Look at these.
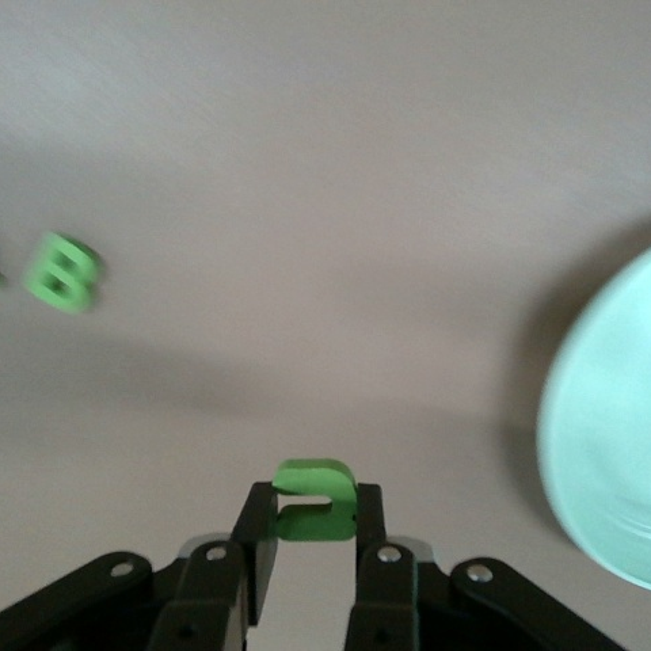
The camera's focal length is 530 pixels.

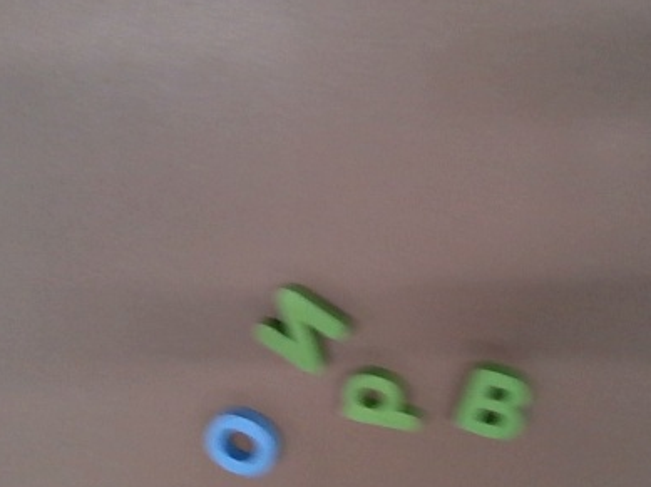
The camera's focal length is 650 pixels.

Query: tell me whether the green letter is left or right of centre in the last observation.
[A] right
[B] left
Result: A
